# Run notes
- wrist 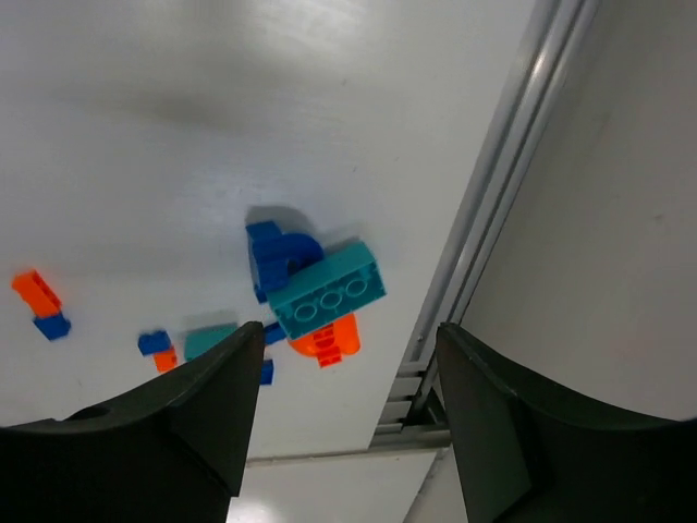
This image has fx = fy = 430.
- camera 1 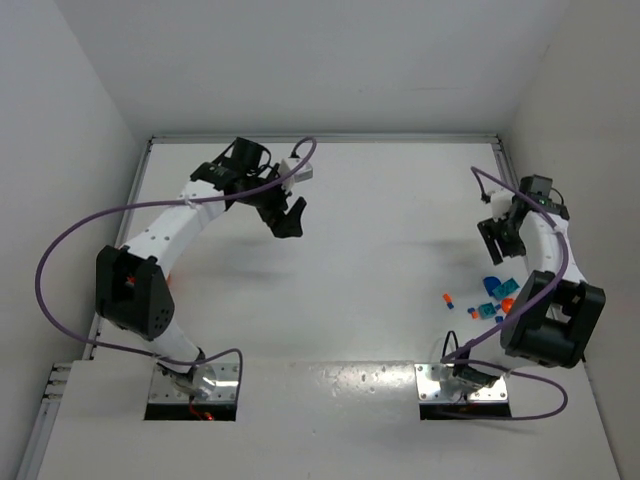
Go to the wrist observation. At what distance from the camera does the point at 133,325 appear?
Roughly 24.7cm
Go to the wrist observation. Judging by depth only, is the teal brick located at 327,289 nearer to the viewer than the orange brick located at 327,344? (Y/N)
Y
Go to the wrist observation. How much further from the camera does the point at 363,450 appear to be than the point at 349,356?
Roughly 6.4cm
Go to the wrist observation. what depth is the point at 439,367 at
Roughly 14.4cm
